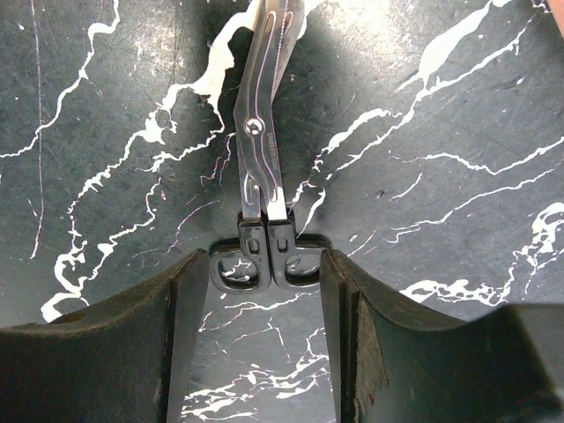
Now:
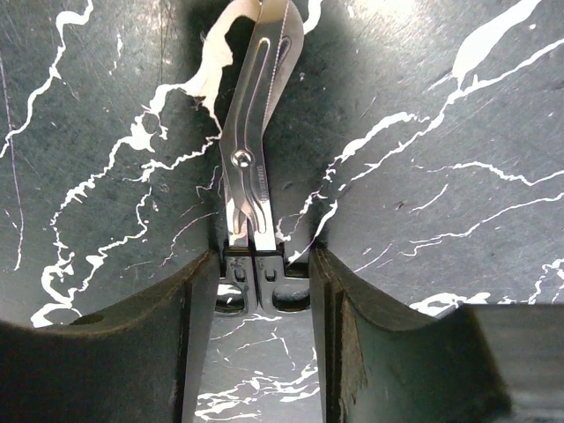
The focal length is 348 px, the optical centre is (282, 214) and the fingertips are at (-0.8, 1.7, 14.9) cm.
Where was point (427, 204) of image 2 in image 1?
[405, 192]
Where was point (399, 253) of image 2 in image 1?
[383, 240]
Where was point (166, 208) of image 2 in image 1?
[172, 197]
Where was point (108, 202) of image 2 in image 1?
[121, 191]
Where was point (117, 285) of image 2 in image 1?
[124, 274]
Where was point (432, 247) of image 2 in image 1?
[412, 234]
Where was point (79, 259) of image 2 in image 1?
[91, 247]
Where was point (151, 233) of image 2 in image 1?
[158, 221]
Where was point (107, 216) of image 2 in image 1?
[120, 204]
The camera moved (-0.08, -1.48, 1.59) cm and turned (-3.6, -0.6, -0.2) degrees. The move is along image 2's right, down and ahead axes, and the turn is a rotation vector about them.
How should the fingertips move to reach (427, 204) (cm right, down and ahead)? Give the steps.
In image 1: (405, 192)
Lens distortion: small
With the camera's turn undone = (405, 192) rotated by (3.6, 0.6, 0.2) degrees = (410, 170)
Shift in y = 170 − 204 = -34 px
Pixels from centre = 170 − 214 = -44 px
Depth = (focal length × move down − pixels from centre × move ahead) / shift = (348 × (-1.48) − (-44) × 1.59) / (-34) = (-515.04 − (-69.96)) / (-34) = -445.08 / (-34) = 13.1 cm
Right of the camera = (x − centre x) × depth / focal length = (427 − 282) × 13.1 / 348 = 5.5 cm
Down from the camera = (y − centre y) × depth / focal length = (204 − 214) × 13.1 / 348 = -0.4 cm
Offset = (right, down, depth) − fingertips = (5.5, -0.4, 13.1) − (-0.8, 1.7, 14.9) = (6.3, -2.1, -1.8) cm
Is that point where the fingertips would close? no
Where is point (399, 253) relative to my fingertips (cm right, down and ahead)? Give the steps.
In image 1: (383, 240)
Lens distortion: small
With the camera's turn undone = (383, 240) rotated by (3.6, 0.6, 0.2) degrees = (387, 218)
Shift in y = 218 − 253 = -35 px
Pixels from centre = 218 − 214 = 4 px
Depth = (focal length × move down − pixels from centre × move ahead) / shift = (348 × (-1.48) − 4 × 1.59) / (-35) = (-515.04 − 6.36) / (-35) = -521.4 / (-35) = 14.9 cm
Right of the camera = (x − centre x) × depth / focal length = (399 − 282) × 14.9 / 348 = 5.0 cm
Down from the camera = (y − centre y) × depth / focal length = (253 − 214) × 14.9 / 348 = 1.7 cm
Offset = (right, down, depth) − fingertips = (5.0, 1.7, 14.9) − (-0.8, 1.7, 14.9) = (5.8, 0.0, 0.0) cm
Is that point where the fingertips would close? no
